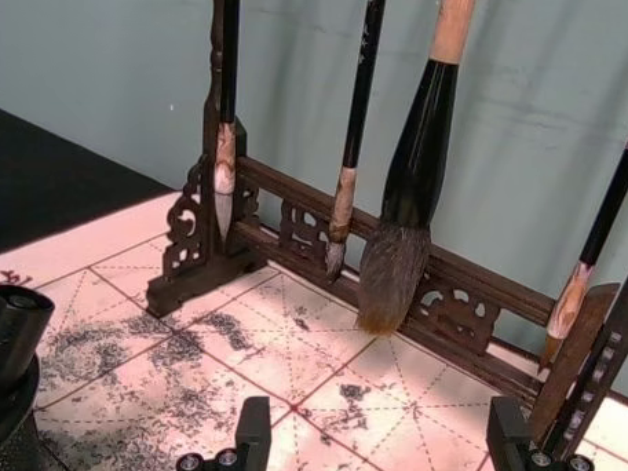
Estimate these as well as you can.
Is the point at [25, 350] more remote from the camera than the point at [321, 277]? no
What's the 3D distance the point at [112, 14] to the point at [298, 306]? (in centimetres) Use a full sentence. The Euclidean distance from the point at [112, 14] to the point at [298, 306] measures 33.1 cm.
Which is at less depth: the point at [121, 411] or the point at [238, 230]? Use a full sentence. Between the point at [238, 230] and the point at [121, 411], the nearer to the camera turns out to be the point at [121, 411].
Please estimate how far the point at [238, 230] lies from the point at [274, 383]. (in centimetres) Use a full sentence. Between the point at [238, 230] and the point at [274, 383], the distance is 10.1 cm.
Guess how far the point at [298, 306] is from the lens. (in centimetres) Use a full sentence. In camera coordinates, the point at [298, 306] has a depth of 39.2 cm.
